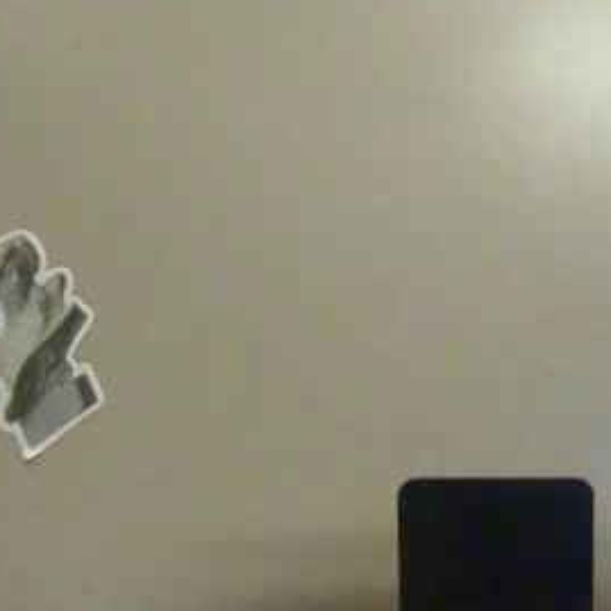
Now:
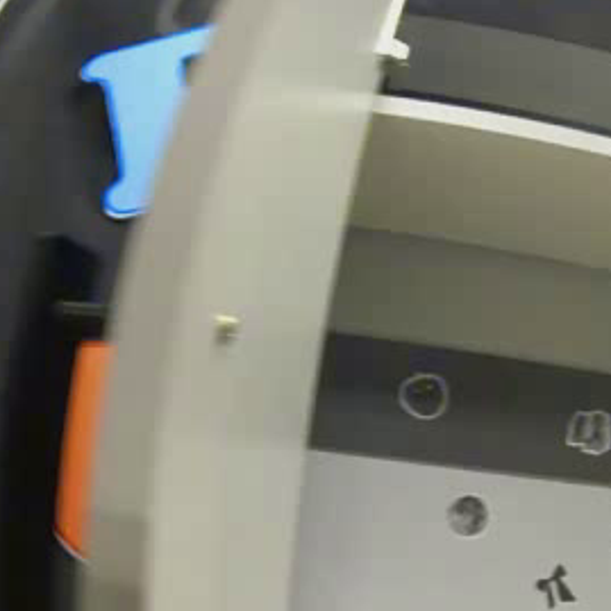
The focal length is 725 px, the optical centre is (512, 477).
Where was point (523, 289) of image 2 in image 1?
hidden
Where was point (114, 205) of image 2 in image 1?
out of view
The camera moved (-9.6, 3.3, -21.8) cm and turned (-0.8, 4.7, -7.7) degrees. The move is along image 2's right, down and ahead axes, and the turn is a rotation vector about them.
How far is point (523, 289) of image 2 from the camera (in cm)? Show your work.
Match in image 1: hidden, so can't triangulate
Depth ≈ 68.6 cm
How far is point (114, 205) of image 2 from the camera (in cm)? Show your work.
Match in image 1: out of view, so can't triangulate
Depth ≈ 80.0 cm
